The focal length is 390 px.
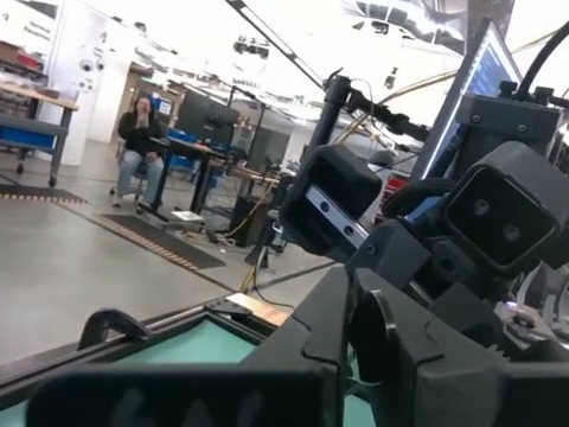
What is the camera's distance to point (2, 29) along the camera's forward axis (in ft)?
14.50

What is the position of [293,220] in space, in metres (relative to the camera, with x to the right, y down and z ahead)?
(0.006, 0.004, 0.239)

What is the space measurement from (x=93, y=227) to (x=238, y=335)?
345.7 centimetres

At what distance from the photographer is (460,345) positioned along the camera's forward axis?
0.06 meters

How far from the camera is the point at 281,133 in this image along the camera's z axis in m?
4.98

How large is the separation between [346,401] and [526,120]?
0.41 m

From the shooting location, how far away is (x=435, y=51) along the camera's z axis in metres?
4.19

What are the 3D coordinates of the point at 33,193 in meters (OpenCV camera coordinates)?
(-2.475, -0.193, 3.995)

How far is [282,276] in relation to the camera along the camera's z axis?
3.83m

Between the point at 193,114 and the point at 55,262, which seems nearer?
the point at 55,262

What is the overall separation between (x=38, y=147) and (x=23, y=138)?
0.21 m

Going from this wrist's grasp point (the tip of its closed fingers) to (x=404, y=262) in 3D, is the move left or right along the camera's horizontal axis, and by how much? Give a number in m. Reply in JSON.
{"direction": "right", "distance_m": 0.038}

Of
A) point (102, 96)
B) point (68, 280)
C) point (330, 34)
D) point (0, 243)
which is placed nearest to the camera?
point (68, 280)

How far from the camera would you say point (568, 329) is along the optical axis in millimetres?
2637

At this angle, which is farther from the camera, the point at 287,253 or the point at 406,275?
the point at 287,253

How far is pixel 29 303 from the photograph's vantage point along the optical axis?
2.14 metres

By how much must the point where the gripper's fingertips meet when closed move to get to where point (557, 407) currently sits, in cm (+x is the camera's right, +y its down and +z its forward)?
(0.7, -0.2, -7.4)

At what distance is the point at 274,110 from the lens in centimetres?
516.1

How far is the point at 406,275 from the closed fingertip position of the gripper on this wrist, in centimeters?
8.0

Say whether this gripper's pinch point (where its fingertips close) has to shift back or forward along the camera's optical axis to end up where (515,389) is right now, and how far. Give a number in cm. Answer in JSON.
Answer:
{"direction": "back", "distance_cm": 7.4}

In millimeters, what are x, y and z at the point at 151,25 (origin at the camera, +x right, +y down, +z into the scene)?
(-1777, -2522, 5300)

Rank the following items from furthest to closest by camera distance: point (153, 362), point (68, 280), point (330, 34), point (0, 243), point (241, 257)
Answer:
point (330, 34), point (241, 257), point (0, 243), point (68, 280), point (153, 362)

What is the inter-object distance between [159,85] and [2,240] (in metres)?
3.23

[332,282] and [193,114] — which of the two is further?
[193,114]

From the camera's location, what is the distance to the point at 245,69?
5.23 meters

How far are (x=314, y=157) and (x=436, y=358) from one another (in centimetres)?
16.7

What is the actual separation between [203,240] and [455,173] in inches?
163.33
